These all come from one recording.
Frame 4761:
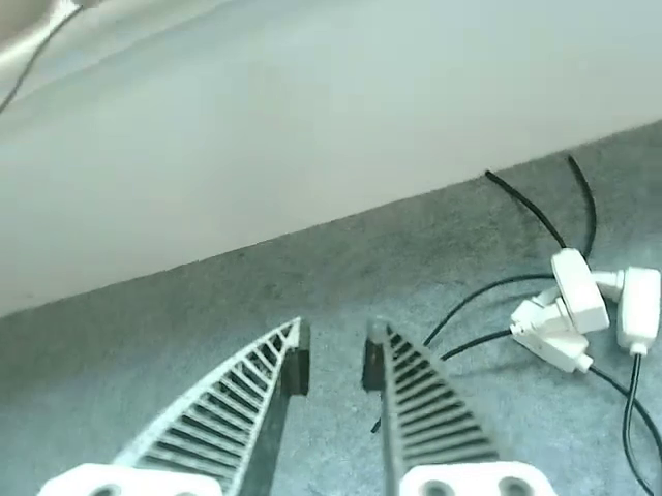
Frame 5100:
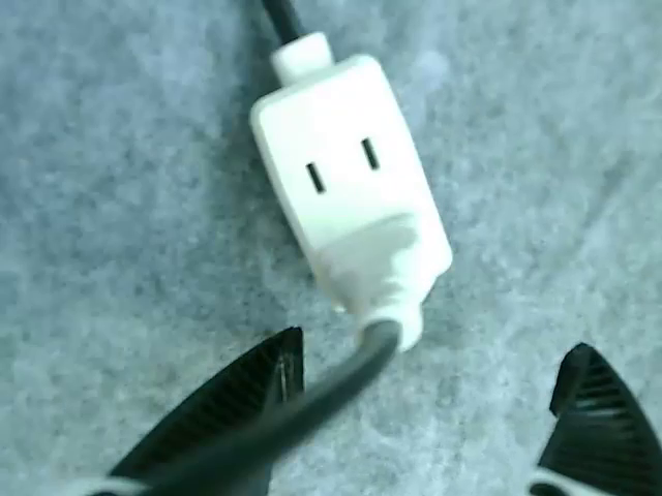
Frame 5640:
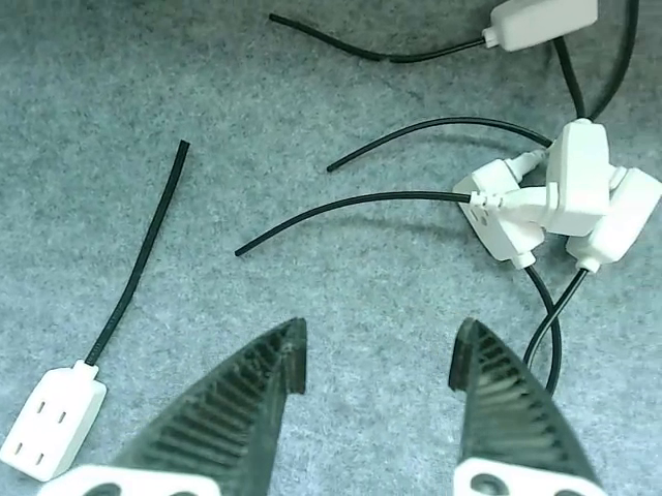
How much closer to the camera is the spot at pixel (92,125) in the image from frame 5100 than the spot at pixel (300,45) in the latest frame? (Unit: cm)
17.9 centimetres
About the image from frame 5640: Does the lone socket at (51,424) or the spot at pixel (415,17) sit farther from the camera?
the spot at pixel (415,17)
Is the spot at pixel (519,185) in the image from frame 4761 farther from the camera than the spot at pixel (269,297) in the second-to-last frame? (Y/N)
Y
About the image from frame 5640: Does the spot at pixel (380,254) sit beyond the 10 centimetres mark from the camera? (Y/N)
Y
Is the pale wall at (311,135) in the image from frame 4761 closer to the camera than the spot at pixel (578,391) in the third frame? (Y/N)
N
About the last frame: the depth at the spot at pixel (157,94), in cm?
27.8 centimetres
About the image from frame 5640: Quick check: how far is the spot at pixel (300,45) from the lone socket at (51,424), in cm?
24.8 centimetres
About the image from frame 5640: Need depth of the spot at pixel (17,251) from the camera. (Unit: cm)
26.2 centimetres
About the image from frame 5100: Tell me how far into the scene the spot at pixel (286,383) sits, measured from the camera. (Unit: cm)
10.7 centimetres
